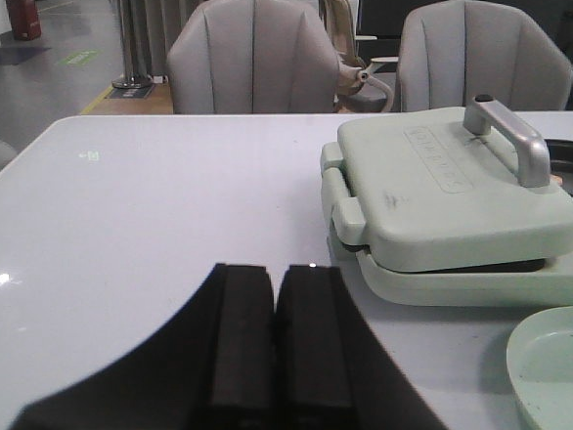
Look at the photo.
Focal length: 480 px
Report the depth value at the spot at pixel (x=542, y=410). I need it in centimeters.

34.9 centimeters

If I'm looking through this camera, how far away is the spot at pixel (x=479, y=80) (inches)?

55.1 inches

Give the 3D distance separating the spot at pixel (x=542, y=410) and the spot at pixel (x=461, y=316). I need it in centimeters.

10.1 centimeters

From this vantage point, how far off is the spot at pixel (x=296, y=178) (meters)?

0.679 meters

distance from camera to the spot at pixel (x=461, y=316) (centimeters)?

43.4 centimeters

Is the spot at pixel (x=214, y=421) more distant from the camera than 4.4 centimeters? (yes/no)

yes

